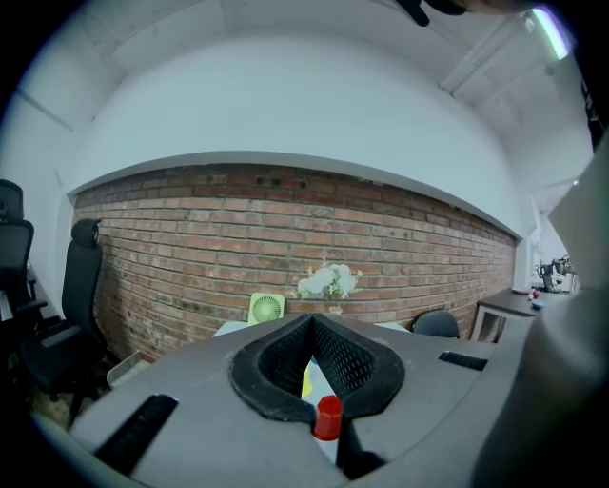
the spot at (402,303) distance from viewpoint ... 25 in
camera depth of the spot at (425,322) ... 23 in
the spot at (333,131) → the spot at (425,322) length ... 40 in
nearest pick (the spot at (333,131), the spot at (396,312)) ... the spot at (333,131)
